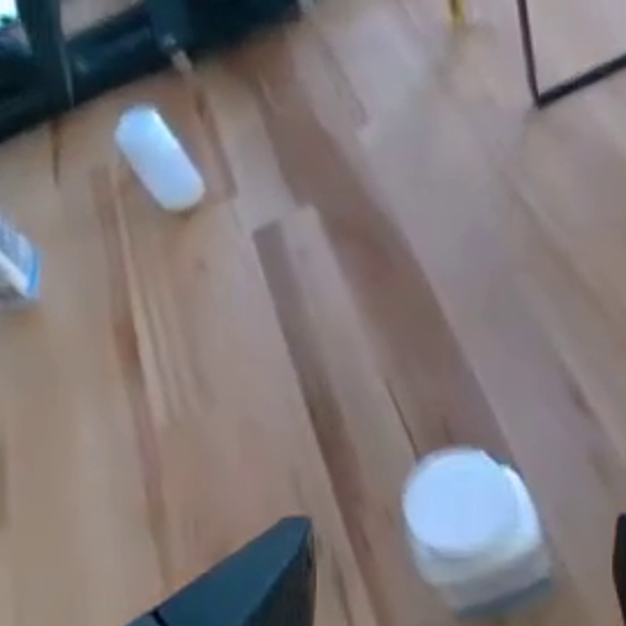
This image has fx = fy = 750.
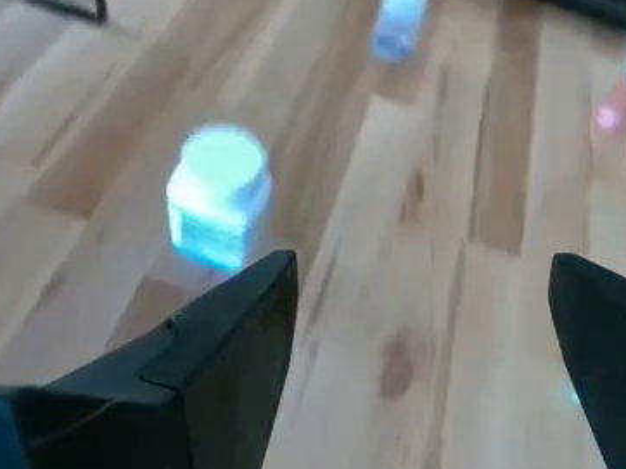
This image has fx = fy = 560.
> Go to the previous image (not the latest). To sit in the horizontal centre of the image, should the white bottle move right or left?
left
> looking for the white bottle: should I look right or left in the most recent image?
left
